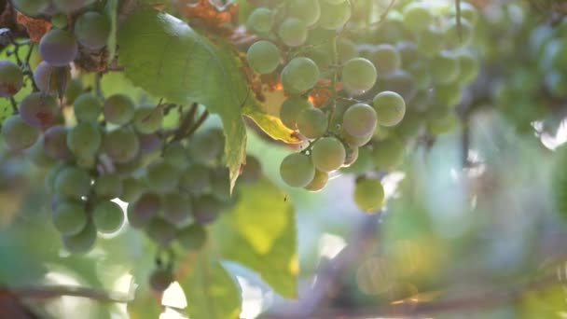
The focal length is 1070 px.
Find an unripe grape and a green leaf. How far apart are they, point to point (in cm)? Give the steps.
Unripe grape: at (58, 48), depth ≈ 37.8 cm
Green leaf: at (187, 72), depth ≈ 39.3 cm
Gap in the image plane ≈ 4.5 cm
Depth gap = 39.3 - 37.8 = 1.5 cm
Total distance = √(gap in the image plane² + depth gap²) = √(4.5² + 1.5²) = 4.7 cm
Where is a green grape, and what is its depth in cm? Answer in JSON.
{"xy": [299, 76], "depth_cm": 38.9}
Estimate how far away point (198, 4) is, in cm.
43.4
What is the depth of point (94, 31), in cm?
37.4
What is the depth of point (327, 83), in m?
0.41
